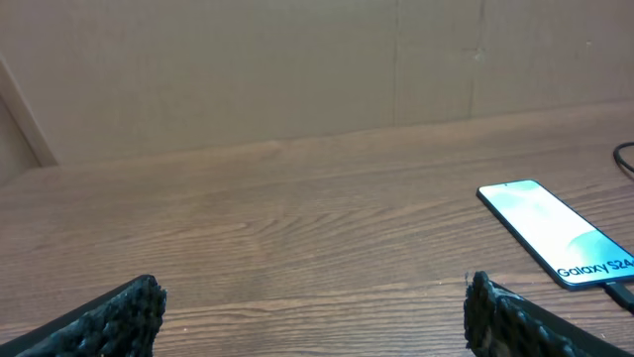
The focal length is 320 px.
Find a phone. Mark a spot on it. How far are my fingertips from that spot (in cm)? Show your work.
Where the fingertips would meet: pixel (314, 293), depth ≈ 9.5 cm
Phone: pixel (581, 258), depth ≈ 29.1 cm
Forward = object depth − fingertip depth = 29.1 − 9.5 = 19.6 cm
Right of the fingertips ≈ 24.2 cm
Down from the fingertips ≈ 3.8 cm
Straight-line distance = √(forward² + right² + down²) = √(19.6² + 24.2² + 3.8²) = 31.4 cm
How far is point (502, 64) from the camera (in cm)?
57.6
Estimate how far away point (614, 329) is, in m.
0.242
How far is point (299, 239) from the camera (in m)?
0.368
